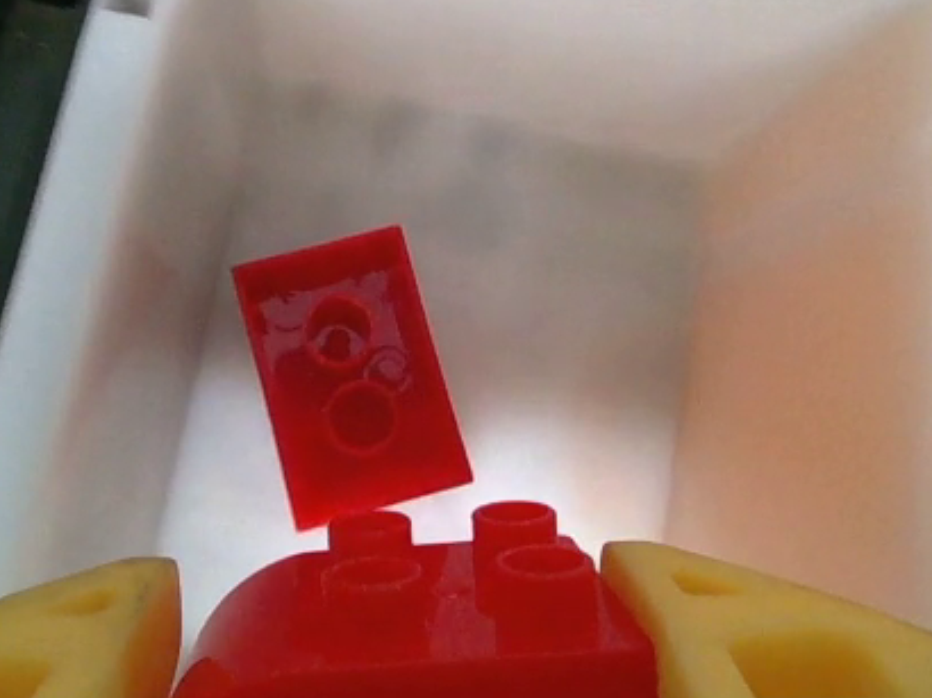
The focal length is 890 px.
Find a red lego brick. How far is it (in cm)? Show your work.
Pixel: (369, 437)
Edges: (266, 398), (435, 352)
Size in pixels = sqrt((435 - 266)**2 + (398 - 352)**2) = 175 px
True size ~ 3.0 cm
Depth = focal length * true size / size in pixels = 890 * 3.0 / 175 = 15.3 cm
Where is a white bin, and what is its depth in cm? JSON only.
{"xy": [676, 119], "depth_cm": 17.5}
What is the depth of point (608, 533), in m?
0.18
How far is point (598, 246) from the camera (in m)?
0.19
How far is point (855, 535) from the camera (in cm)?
11.5
